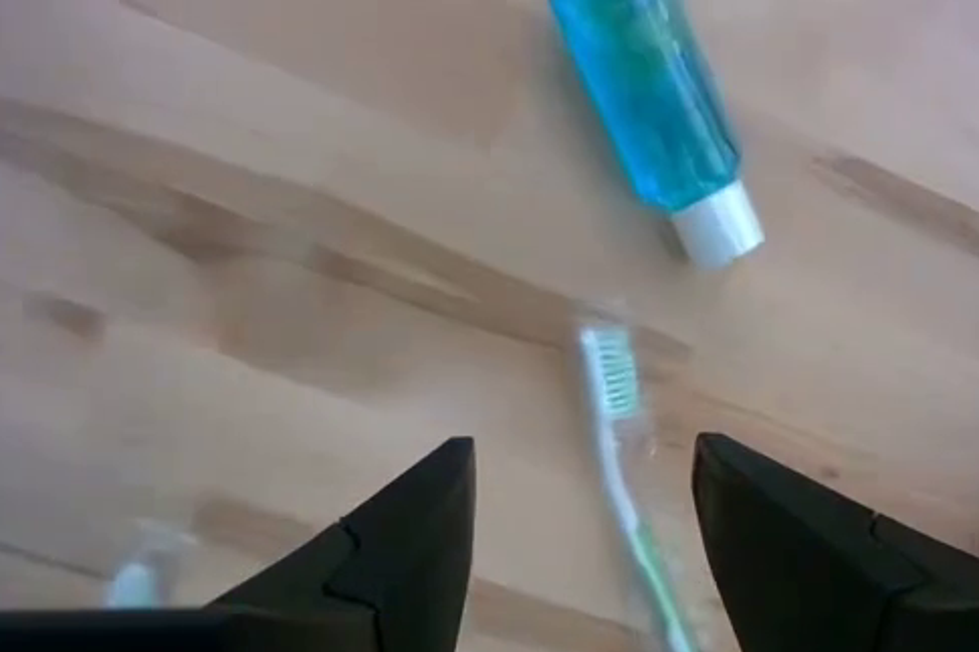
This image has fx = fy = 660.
(1) The blue mouthwash bottle at pixel (630, 41) is to the right of the end effector, true? (Y/N)
Solution: Y
(2) How far must the fingertips go to be at the toothbrush at pixel (604, 340)? Tell me briefly.
Solution: Roughly 0.102 m.
(3) Which direction, up or down in its own view, must the hand go to point right at the blue mouthwash bottle at pixel (630, 41)? Tell me briefly.
Solution: Up in the wrist-cam view.
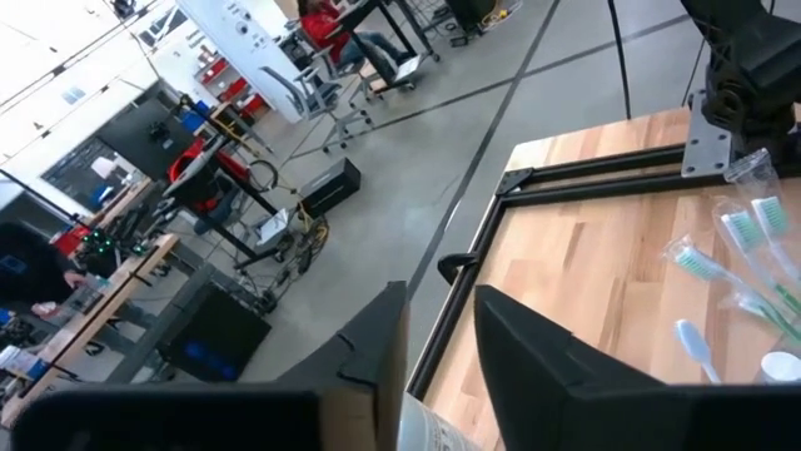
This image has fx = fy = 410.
(4) The white cap at pixel (780, 362) is to the right of the end effector, true? (Y/N)
Solution: Y
(5) How far must the fingertips go to be at the toothbrush at pixel (688, 333)? Tell me briefly.
Solution: Roughly 0.281 m.
(6) Which direction, up or down in its own view, must the hand go to point right at the white cap at pixel (780, 362)? Tell me briefly.
Solution: Down in the wrist-cam view.
